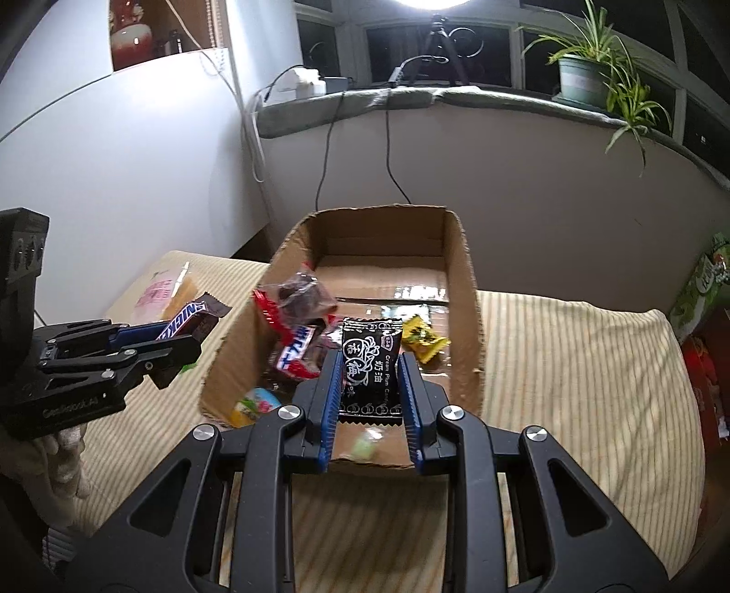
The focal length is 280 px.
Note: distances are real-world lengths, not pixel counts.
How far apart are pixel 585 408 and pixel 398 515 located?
16.6 centimetres

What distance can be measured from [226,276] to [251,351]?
7.35 inches

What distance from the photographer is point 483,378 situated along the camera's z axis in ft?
0.460

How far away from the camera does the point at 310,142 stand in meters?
0.544

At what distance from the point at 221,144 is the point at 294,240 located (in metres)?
0.454

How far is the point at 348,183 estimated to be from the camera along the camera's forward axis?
1.889 ft

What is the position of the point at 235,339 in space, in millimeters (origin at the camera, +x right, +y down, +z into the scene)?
(-100, 39, 195)

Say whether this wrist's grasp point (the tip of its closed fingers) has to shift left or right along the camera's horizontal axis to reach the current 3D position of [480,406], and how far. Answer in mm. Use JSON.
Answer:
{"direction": "right", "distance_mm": 58}

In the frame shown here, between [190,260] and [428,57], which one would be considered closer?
[190,260]

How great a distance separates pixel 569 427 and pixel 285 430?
208 mm

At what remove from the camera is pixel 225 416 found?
0.548 feet

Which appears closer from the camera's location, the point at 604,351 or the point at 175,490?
the point at 175,490

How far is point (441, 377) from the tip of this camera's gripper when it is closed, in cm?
10.1

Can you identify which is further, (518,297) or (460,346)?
(518,297)

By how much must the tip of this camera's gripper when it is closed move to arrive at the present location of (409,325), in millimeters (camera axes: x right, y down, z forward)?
(37, -3, 114)

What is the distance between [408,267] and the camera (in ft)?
1.031

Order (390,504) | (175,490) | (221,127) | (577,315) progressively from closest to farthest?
1. (175,490)
2. (390,504)
3. (577,315)
4. (221,127)

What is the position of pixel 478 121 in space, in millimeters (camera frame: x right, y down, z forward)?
(197, -294, 407)

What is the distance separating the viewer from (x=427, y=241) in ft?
1.044

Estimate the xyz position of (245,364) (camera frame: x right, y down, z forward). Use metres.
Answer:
(-0.095, 0.060, 0.201)

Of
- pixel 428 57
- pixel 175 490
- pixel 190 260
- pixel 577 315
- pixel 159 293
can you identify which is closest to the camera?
pixel 175 490

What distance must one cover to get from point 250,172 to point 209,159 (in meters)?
0.139

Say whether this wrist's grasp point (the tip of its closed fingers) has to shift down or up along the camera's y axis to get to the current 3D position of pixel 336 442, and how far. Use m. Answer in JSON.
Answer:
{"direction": "down", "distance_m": 0.072}

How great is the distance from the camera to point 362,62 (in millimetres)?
972

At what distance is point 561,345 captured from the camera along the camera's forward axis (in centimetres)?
21.0

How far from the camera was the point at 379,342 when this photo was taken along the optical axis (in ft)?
0.401

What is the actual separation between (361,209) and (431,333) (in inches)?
6.43
